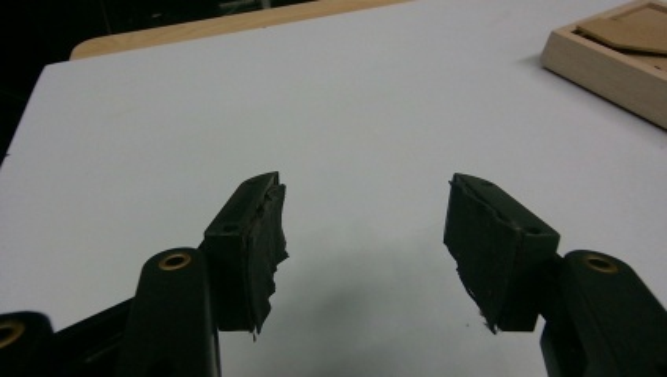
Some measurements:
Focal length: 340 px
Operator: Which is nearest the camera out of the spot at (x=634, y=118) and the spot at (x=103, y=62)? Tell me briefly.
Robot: The spot at (x=634, y=118) is nearer the lens.
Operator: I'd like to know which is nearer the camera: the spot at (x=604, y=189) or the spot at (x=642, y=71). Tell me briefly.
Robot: The spot at (x=604, y=189) is nearer the lens.
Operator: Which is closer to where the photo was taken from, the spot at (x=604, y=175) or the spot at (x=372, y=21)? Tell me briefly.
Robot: The spot at (x=604, y=175), by the look of it.
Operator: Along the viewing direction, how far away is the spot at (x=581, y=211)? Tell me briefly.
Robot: Maybe 18.1cm.
